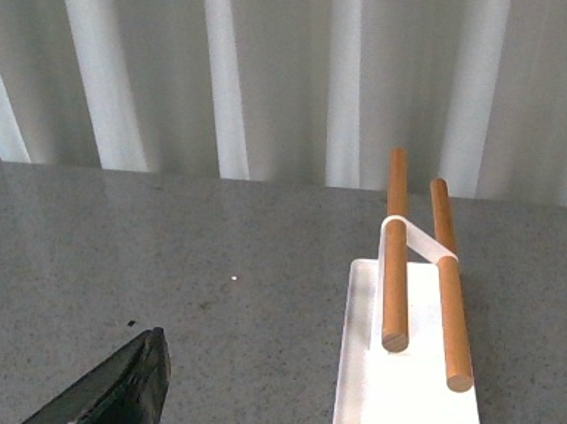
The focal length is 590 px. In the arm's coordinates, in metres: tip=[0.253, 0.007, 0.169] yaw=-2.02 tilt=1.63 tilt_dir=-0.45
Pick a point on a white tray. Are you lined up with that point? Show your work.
White tray: at (407, 415)
Spot straight below the gripper: below the image
Error right in the image ≈ 0.046 m
Error up in the image ≈ 0.251 m
Image right, in the arm's axes = (cos(yaw), sin(yaw)) = (cos(-2.02), sin(-2.02)) = (-0.434, -0.901)
Image up, in the arm's axes = (-sin(yaw), cos(yaw)) = (0.901, -0.434)
Move = error right × image right + error up × image up = 0.046 × (-0.434, -0.901) + 0.251 × (0.901, -0.434) = (0.206, -0.150) m
Target = tip + move = (0.253, 0.007) + (0.206, -0.150) = (0.459, -0.143) m
Distance to move = √(0.206² + (-0.150)²) = 0.255 m
Lined up (within 0.02 m)? 0.255 ≥ 0.02, so no
